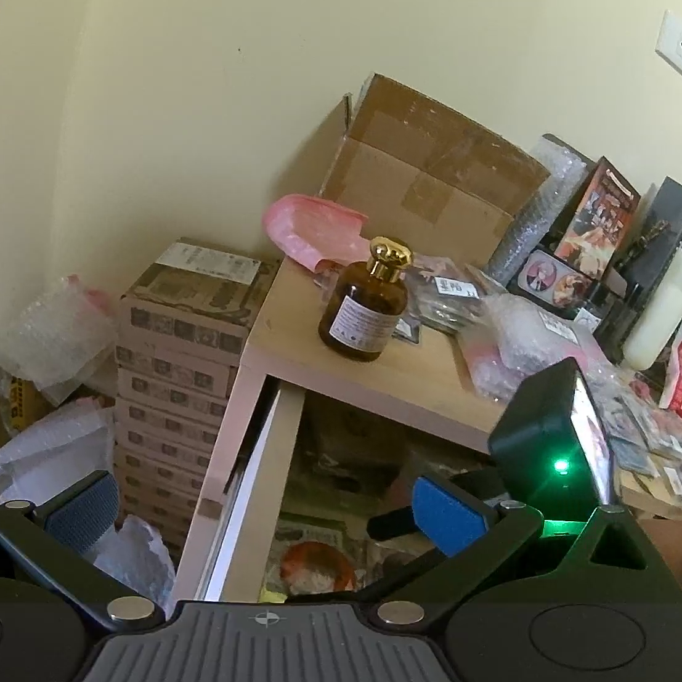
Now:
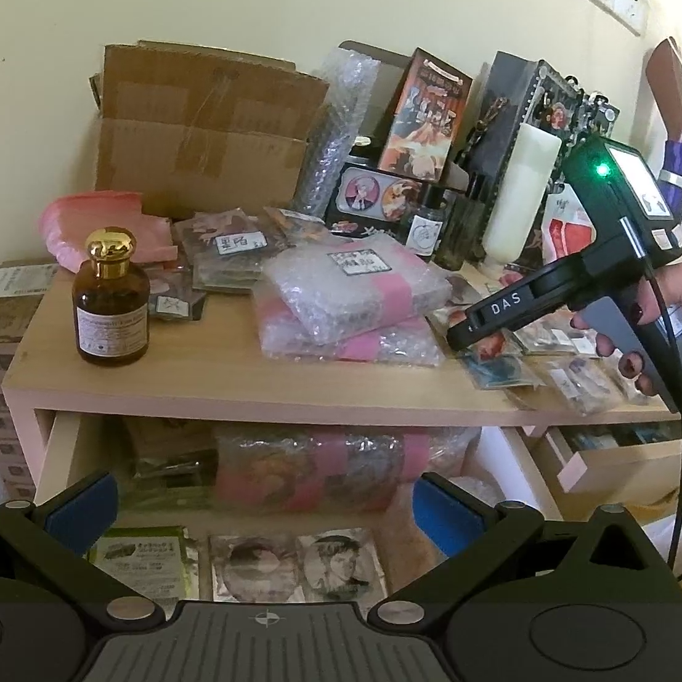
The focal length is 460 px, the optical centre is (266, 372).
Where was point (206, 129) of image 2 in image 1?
[436, 178]
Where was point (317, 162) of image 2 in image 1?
[514, 238]
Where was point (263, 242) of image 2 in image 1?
[474, 293]
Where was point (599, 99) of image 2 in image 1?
out of view
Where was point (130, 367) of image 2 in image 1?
[365, 365]
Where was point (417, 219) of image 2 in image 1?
[582, 311]
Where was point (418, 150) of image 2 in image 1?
[588, 250]
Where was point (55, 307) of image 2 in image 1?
[290, 291]
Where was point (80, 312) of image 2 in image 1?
[348, 300]
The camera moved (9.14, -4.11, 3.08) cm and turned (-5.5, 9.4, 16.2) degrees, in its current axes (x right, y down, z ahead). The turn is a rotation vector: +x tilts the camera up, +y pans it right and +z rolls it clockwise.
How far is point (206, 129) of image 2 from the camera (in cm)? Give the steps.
In image 1: (436, 178)
Lens distortion: too large to triangulate
Estimated depth ≈ 36.5 cm
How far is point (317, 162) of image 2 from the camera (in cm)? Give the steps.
In image 1: (514, 238)
Lens distortion: too large to triangulate
Estimated depth ≈ 41.0 cm
